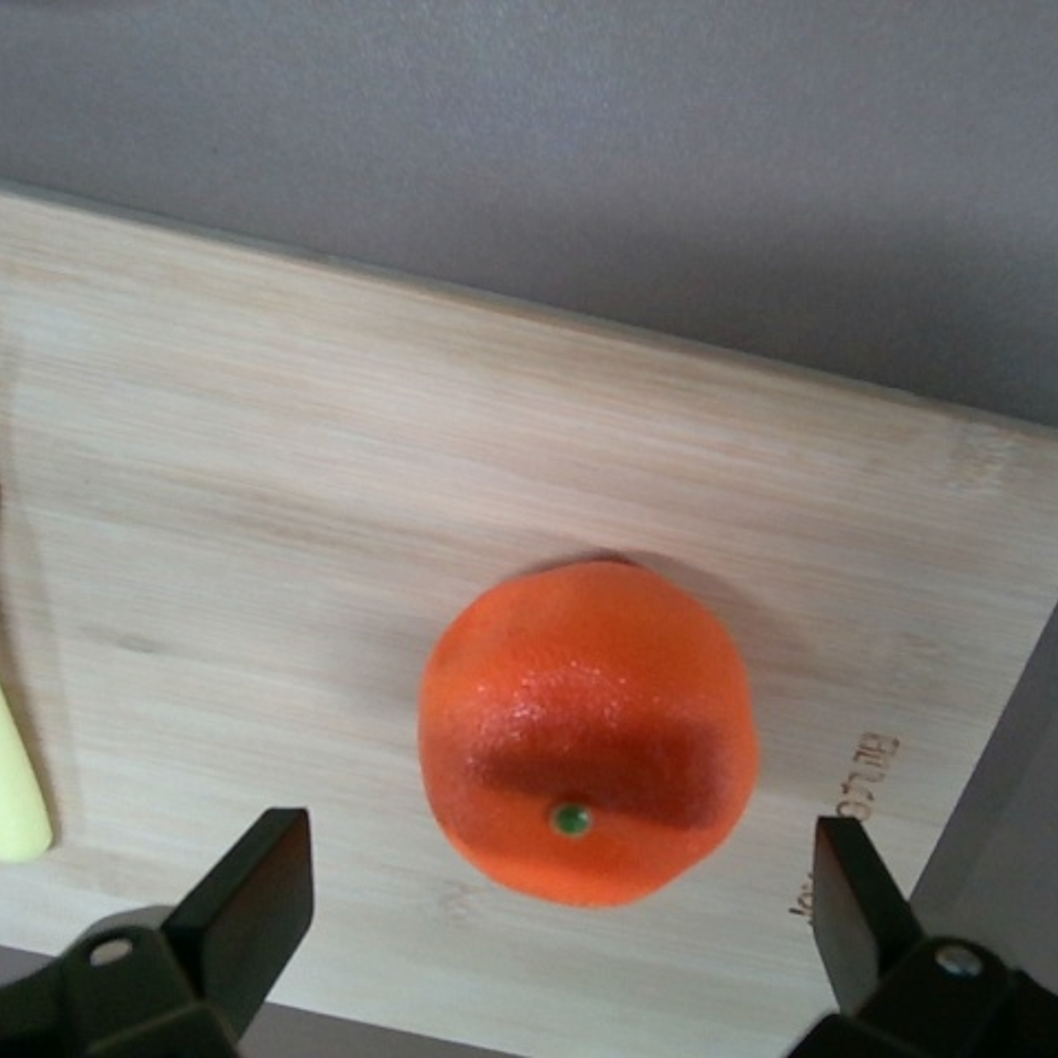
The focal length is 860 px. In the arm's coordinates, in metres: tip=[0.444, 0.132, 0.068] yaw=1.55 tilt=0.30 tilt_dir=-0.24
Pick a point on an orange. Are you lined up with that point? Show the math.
Orange: at (589, 732)
Going straight down, the gripper lands at: (567, 840)
Error right in the image ≈ 0.004 m
Error up in the image ≈ 0.024 m
Image right, in the arm's axes = (cos(yaw), sin(yaw)) = (cos(1.55), sin(1.55)) = (0.021, 1.000)
Image up, in the arm's axes = (-sin(yaw), cos(yaw)) = (-1.000, 0.021)
Move = error right × image right + error up × image up = 0.004 × (0.021, 1.000) + 0.024 × (-1.000, 0.021) = (-0.024, 0.005) m
Target = tip + move = (0.444, 0.132) + (-0.024, 0.005) = (0.420, 0.137) m
Length of the move = √((-0.024)² + 0.005²) = 0.025 m
Lined up (within 0.02 m)? 0.025 ≥ 0.02, so no
